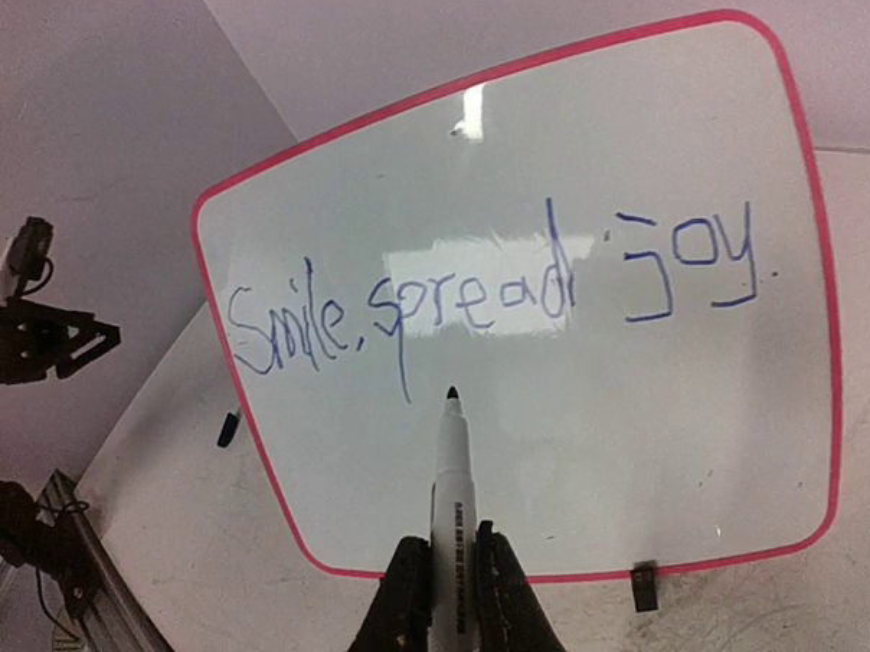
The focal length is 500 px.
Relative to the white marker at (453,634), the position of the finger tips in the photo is higher.
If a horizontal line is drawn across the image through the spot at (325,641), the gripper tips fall above it.
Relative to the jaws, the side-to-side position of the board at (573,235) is 4.9 cm to the right.
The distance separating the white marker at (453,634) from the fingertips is 2.4 cm.
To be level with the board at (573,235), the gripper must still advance 13.2 cm.
